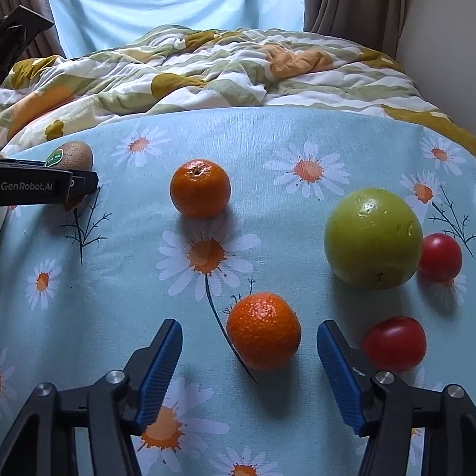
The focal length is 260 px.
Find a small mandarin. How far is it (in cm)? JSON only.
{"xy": [263, 330], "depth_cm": 9.9}
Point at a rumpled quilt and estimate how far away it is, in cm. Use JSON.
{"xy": [204, 75], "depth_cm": 60.5}
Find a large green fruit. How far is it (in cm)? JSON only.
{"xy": [373, 237], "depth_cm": 10.6}
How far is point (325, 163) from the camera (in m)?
0.18
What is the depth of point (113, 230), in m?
0.16
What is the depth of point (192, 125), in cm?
20.9
